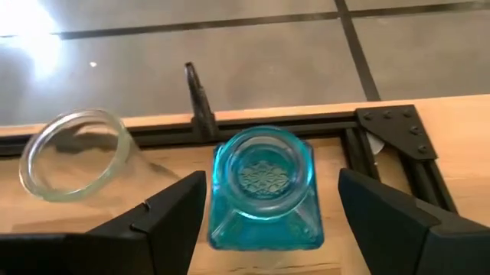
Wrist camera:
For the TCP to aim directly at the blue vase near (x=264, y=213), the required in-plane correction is 0.5 centimeters to the left and 0.9 centimeters down.
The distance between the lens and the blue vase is 10.2 centimeters.
